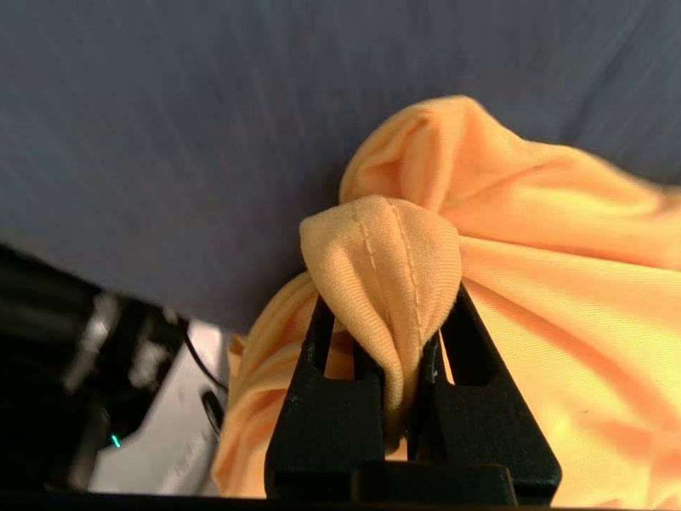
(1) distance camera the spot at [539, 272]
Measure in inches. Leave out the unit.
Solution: 6.0
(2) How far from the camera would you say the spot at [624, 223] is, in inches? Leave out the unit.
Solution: 6.1
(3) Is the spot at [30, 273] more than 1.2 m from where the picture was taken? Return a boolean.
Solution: False
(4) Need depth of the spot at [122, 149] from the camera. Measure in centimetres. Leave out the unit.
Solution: 14.8
